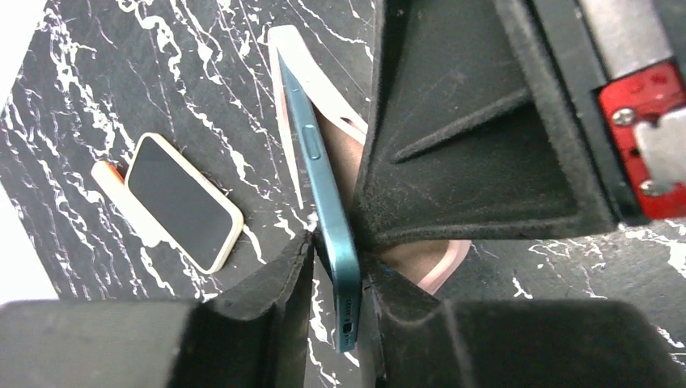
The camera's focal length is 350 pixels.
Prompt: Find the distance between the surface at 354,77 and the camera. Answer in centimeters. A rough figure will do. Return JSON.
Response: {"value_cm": 26}

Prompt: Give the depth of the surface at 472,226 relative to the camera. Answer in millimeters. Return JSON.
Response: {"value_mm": 78}

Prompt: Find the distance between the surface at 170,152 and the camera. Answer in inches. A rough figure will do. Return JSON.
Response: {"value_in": 13}

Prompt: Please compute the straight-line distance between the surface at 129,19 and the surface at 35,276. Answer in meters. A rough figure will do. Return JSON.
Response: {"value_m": 0.40}

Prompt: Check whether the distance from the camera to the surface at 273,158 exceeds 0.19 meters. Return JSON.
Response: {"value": true}

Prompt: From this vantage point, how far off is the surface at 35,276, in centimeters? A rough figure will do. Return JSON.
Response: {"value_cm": 51}

